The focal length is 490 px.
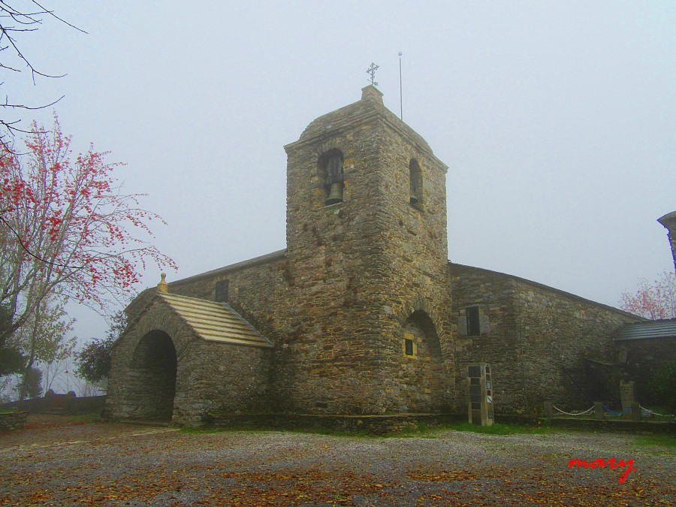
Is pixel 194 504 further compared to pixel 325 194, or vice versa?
pixel 325 194

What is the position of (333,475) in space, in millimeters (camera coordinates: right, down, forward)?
(-55, 2958, 6562)

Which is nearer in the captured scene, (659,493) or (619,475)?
(659,493)

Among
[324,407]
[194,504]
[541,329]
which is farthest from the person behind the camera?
[541,329]

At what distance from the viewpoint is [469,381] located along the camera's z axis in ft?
43.3

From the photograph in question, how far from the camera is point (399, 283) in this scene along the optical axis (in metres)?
13.0

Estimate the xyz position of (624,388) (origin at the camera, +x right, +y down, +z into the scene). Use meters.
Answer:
(8.02, 3.79, 13.77)

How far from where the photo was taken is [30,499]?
5.38m

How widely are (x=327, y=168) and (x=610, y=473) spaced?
35.1 ft

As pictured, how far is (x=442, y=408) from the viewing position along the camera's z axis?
545 inches

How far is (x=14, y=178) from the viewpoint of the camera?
1280 centimetres

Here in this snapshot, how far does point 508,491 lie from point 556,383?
10261mm

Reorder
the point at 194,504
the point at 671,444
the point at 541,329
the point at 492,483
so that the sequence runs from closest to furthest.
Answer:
the point at 194,504
the point at 492,483
the point at 671,444
the point at 541,329

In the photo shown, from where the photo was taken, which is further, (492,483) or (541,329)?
(541,329)

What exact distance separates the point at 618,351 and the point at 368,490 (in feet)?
51.6

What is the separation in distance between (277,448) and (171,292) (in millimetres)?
12132

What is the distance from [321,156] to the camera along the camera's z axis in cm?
1477

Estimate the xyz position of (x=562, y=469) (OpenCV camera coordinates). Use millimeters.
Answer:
(3232, 3097, 7062)

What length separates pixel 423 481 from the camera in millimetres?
6109

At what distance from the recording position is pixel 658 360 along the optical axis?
1675 cm

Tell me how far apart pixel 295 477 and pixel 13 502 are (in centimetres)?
314

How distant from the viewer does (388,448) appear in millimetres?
9078

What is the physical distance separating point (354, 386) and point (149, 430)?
201 inches
